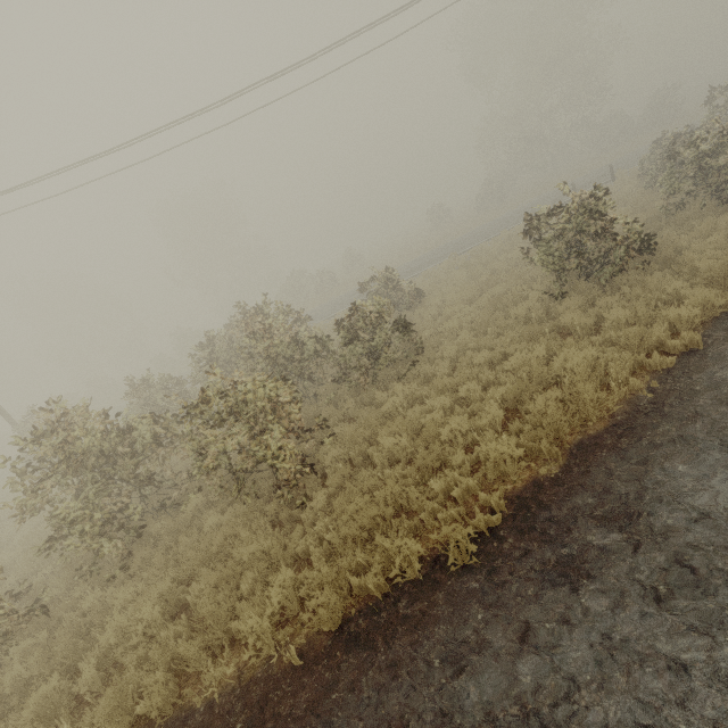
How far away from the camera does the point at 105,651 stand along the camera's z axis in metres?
5.96

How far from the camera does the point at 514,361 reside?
775 cm

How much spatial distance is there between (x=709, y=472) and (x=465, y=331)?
22.6 ft

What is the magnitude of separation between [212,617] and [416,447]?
4302 millimetres

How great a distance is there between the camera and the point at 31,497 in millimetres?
7855

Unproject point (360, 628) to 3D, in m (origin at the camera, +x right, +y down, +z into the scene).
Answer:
(-0.05, 3.40, 4.68)

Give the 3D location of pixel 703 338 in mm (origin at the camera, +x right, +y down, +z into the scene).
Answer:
(6220, -469, 6668)

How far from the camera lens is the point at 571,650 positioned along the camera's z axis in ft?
11.8

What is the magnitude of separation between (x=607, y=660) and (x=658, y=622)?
0.62 meters

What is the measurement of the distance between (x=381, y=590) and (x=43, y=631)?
253 inches

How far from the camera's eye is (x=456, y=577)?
4730 mm

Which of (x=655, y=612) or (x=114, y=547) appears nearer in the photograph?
(x=655, y=612)

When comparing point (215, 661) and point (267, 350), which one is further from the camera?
point (267, 350)

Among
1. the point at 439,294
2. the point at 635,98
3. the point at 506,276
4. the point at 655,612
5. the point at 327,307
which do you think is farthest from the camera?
the point at 635,98

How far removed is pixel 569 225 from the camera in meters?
9.02

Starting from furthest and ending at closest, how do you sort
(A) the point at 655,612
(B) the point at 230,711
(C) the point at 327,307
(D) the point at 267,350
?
1. (C) the point at 327,307
2. (D) the point at 267,350
3. (B) the point at 230,711
4. (A) the point at 655,612

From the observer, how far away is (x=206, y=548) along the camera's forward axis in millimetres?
6754

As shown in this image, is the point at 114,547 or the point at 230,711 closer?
the point at 230,711

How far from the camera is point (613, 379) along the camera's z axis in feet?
21.2

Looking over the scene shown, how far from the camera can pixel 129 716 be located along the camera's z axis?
15.1ft

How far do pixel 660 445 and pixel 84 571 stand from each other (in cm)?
1148
